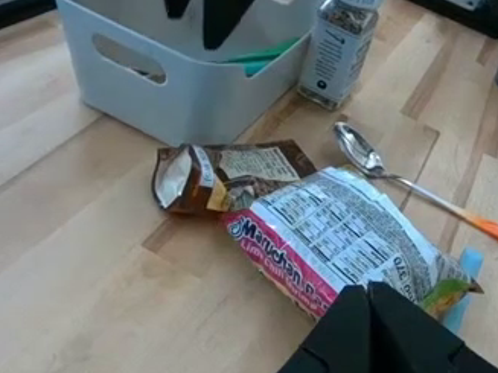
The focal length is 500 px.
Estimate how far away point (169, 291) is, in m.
0.278
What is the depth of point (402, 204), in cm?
37.9
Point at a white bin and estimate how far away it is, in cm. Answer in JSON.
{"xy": [194, 101], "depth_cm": 31.7}
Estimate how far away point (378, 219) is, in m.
0.273
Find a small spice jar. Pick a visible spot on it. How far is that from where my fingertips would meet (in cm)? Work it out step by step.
Where the fingertips would meet: at (363, 304), depth ≈ 11.0 cm
Small spice jar: at (346, 25), depth ≈ 39.0 cm
Ahead = object depth - fingertip depth = 39.0 - 11.0 = 28.0 cm
Right of the fingertips ≈ 1.2 cm
Down from the fingertips ≈ -17.2 cm
Total distance = √(ahead² + right² + down²) = √(28.0² + 1.2² + (-17.2)²) = 32.9 cm
